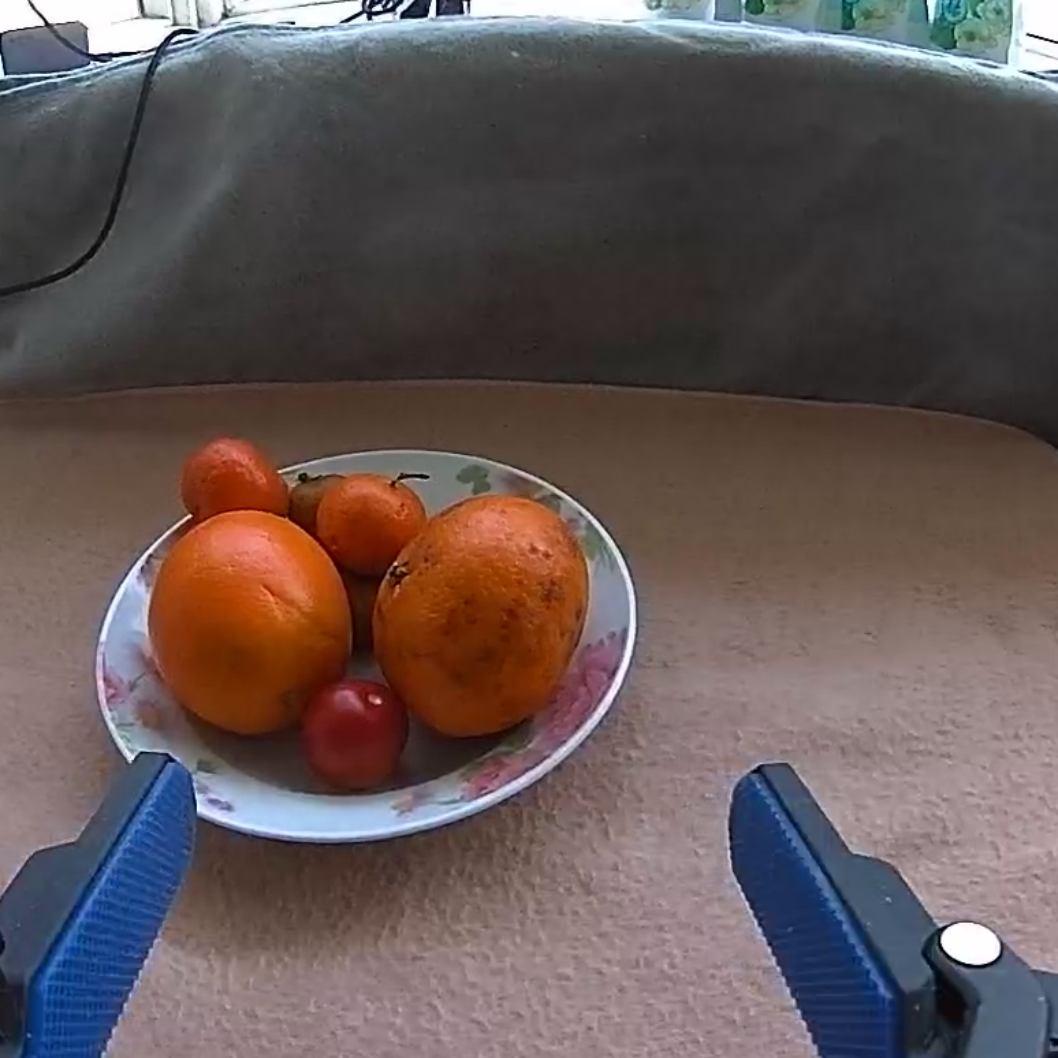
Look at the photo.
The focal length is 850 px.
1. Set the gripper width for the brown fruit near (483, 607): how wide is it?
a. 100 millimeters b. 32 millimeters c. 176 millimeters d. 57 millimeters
d.
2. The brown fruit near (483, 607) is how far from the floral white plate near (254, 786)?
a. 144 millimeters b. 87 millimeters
b.
